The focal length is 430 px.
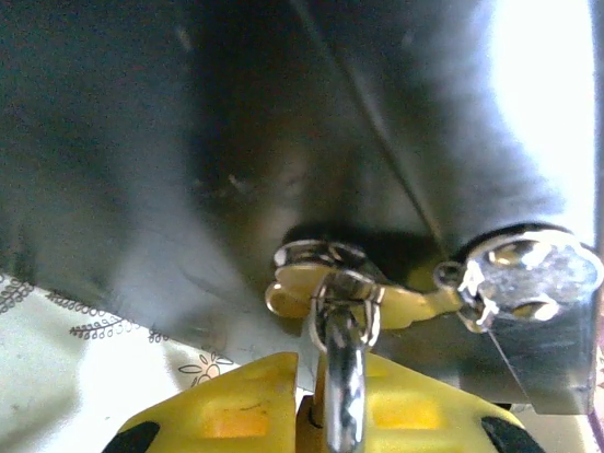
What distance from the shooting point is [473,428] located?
0.061 meters

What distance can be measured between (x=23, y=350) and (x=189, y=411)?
0.031 metres

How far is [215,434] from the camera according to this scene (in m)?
0.072

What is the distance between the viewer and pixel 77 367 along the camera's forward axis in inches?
3.17

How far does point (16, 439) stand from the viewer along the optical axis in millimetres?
70

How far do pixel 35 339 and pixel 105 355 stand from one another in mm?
14

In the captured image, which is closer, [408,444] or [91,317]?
[408,444]

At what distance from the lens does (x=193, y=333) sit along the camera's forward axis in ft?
0.326

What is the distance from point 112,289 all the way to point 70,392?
2.0 cm

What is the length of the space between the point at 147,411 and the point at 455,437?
0.047 meters

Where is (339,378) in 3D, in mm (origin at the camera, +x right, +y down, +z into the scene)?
(5, 20, 57)

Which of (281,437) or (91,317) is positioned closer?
(281,437)

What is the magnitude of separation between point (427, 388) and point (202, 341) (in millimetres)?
55

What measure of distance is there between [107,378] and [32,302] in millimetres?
22

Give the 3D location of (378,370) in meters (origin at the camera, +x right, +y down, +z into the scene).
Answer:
(0.014, 0.027, 0.080)

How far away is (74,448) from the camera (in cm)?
7.8

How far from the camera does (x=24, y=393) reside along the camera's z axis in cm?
7.2

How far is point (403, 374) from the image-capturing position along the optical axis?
0.077 meters

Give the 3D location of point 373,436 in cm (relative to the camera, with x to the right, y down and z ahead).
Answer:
(1.0, 2.9, 5.9)

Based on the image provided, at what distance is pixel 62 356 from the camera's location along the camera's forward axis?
79mm
